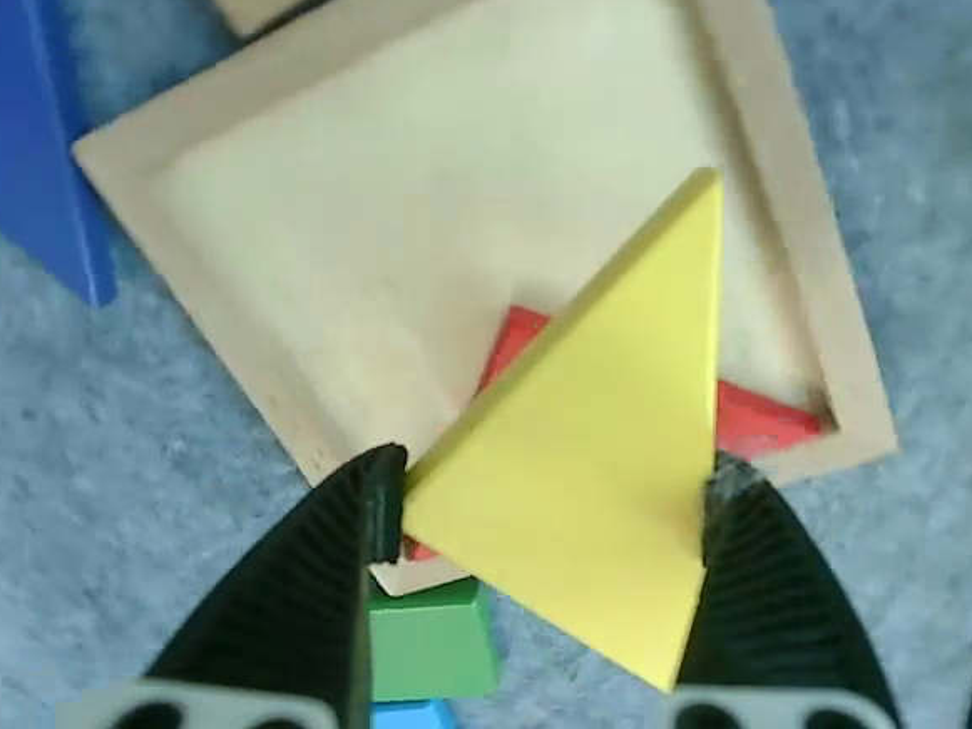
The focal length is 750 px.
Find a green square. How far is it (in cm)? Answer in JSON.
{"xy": [430, 636], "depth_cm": 18.6}
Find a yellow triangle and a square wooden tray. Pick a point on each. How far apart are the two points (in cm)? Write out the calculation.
Yellow triangle: pixel (561, 490), depth ≈ 11.1 cm
Square wooden tray: pixel (430, 156), depth ≈ 13.8 cm
Difference in the image plane ≈ 6.0 cm
Depth difference = 13.8 − 11.1 = 2.7 cm
Distance = √(difference in the image plane² + depth difference²) = √(6.0² + 2.7²) = 6.6 cm
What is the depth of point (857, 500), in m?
0.170
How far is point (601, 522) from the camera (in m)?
0.112
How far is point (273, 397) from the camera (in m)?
0.156
